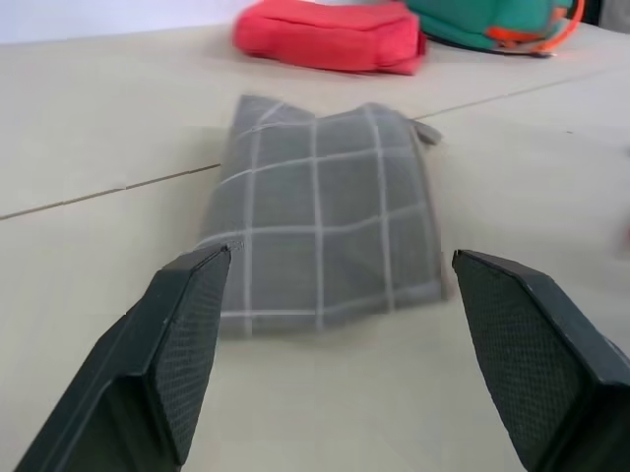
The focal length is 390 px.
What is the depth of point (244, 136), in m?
0.247
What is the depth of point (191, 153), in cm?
30.5
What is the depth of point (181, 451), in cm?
7.0
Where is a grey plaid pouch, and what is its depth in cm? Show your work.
Position in the image: (320, 208)
Edge pixels: (208, 216), (431, 210)
Apparent size = sqrt((431 - 208)**2 + (216 - 210)**2) = 223 px
Real size ~ 11.4 cm
Distance = focal length * real size / apparent size = 390 * 11.4 / 223 = 19.9 cm
